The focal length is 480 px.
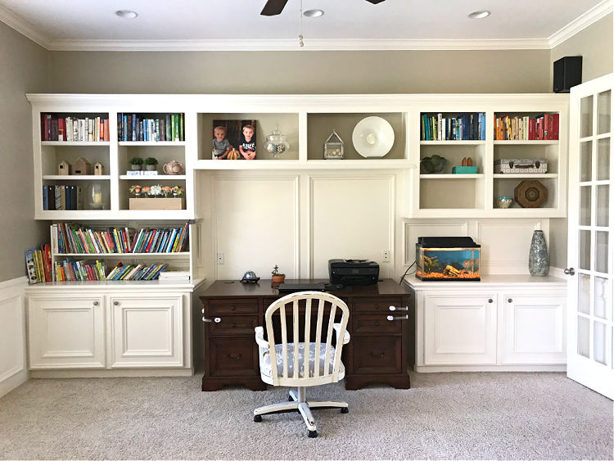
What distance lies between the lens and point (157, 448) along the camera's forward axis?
2.73m

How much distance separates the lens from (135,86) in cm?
420

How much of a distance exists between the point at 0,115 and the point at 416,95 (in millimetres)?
3134

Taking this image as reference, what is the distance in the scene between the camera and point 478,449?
2.67m

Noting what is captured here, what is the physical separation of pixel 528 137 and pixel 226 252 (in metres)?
2.74

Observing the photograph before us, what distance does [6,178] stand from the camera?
3.56m

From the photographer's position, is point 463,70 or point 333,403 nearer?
point 333,403

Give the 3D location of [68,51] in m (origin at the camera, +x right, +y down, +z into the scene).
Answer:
(-2.06, -1.54, 4.19)

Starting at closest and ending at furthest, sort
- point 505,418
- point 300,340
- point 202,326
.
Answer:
point 505,418, point 300,340, point 202,326

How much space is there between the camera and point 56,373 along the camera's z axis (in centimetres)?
387

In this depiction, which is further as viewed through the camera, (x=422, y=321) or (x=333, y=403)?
(x=422, y=321)

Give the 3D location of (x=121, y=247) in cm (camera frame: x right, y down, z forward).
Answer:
(-153, 14, 400)

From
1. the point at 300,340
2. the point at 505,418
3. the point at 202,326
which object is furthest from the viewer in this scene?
the point at 202,326

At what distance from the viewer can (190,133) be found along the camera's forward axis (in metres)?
3.93

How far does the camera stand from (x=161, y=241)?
401 cm

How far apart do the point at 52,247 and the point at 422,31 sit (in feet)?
11.5

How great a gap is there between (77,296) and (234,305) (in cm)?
129

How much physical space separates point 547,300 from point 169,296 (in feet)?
9.89

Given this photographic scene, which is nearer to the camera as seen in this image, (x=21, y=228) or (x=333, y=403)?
(x=333, y=403)

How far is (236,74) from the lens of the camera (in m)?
4.21

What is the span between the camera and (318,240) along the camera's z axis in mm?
4293

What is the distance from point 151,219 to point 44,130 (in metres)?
1.10

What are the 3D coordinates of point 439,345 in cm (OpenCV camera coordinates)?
(106, 92, 388)
